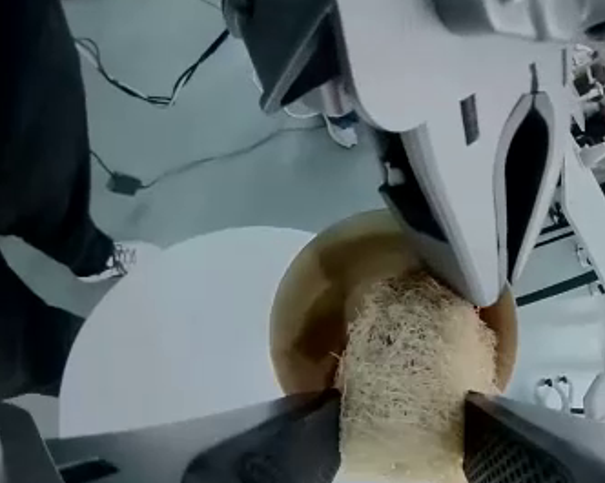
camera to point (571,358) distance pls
About 1421 mm.
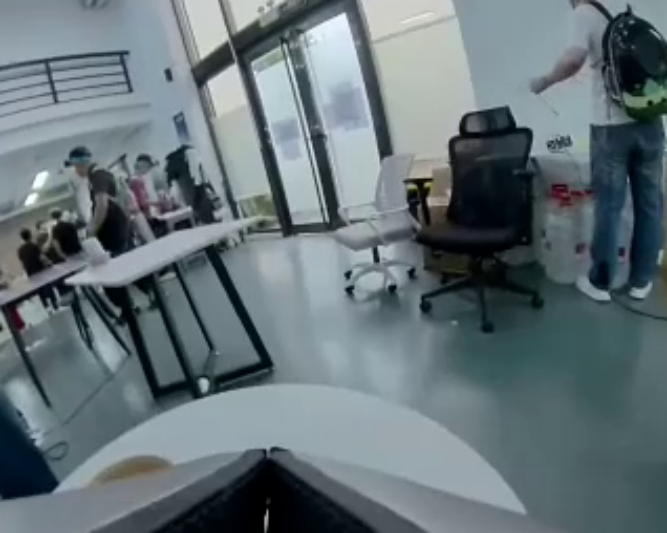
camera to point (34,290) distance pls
About 1292 mm.
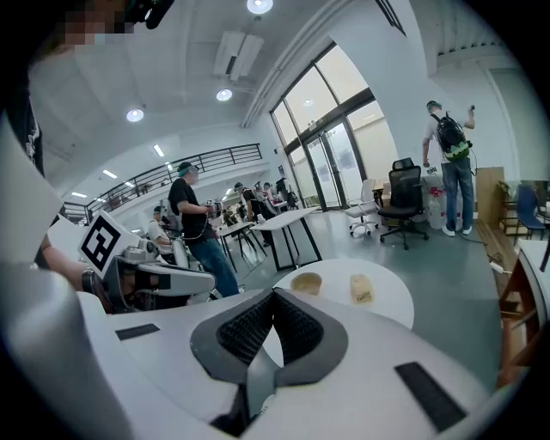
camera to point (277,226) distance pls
About 1232 mm.
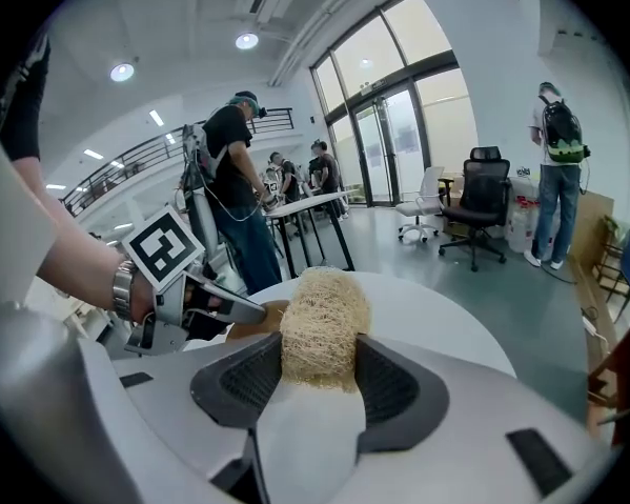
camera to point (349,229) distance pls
About 2634 mm.
